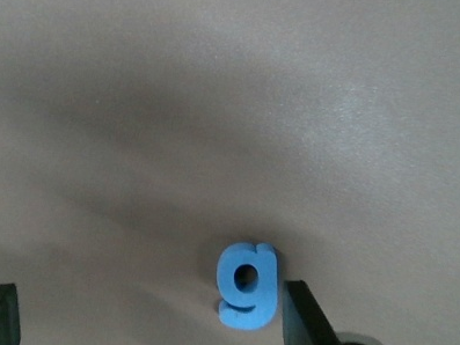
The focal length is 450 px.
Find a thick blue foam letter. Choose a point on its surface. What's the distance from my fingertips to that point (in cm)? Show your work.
Where the fingertips would meet: pixel (151, 288), depth ≈ 16.4 cm
Thick blue foam letter: pixel (246, 268), depth ≈ 18.2 cm
Ahead = object depth - fingertip depth = 18.2 - 16.4 = 1.8 cm
Right of the fingertips ≈ 3.7 cm
Down from the fingertips ≈ -0.2 cm
Straight-line distance = √(ahead² + right² + down²) = √(1.8² + 3.7² + (-0.2)²) = 4.1 cm
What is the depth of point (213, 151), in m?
0.18
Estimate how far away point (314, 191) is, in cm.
18.0
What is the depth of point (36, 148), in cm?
18.8
